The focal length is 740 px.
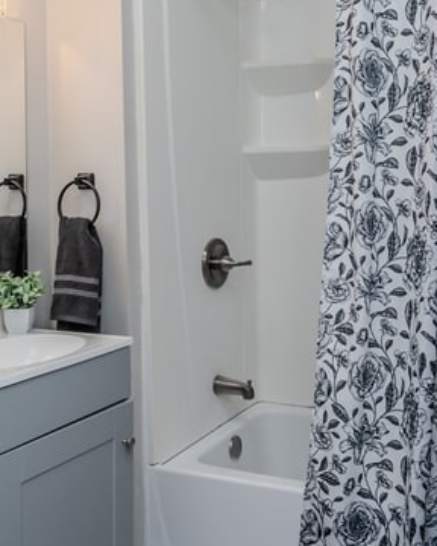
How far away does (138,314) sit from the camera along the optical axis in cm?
244

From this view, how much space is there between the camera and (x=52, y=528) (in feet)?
6.33

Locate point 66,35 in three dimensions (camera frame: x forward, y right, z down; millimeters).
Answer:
(2404, -487, -765)

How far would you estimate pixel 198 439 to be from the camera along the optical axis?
2701mm

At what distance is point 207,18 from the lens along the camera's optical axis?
2.69m

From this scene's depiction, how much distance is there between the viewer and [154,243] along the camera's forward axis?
246 cm

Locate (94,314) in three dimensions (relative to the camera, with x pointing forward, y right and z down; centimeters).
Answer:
(231, -37, 12)

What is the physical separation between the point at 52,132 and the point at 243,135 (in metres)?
0.82

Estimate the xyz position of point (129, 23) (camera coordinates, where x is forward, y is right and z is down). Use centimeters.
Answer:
(235, -28, -79)

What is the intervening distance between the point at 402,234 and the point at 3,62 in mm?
1289

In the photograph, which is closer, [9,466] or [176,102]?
[9,466]

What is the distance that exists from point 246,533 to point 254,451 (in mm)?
561

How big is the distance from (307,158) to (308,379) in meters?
0.90

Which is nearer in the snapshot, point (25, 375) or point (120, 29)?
point (25, 375)

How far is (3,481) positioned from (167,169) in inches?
45.2

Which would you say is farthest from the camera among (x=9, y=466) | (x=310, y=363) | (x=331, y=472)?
(x=310, y=363)

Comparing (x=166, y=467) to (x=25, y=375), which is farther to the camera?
(x=166, y=467)

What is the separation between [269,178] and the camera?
3.04 m

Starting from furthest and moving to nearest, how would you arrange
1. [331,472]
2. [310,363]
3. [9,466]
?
[310,363] > [331,472] > [9,466]

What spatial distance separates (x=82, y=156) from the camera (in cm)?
241

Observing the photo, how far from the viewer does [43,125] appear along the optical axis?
2.44m

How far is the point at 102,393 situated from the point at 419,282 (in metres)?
0.92

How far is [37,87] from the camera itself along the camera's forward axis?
2.41 meters
